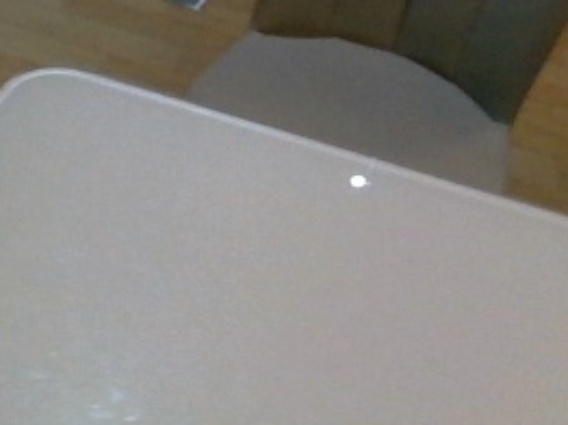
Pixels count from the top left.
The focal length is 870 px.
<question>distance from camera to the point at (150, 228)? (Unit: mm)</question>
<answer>~565 millimetres.</answer>
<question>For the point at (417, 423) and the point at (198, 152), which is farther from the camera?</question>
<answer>The point at (198, 152).</answer>
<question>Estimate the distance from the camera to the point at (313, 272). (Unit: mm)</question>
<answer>~571 millimetres.</answer>
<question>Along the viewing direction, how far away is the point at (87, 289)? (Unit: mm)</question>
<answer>~515 millimetres.</answer>
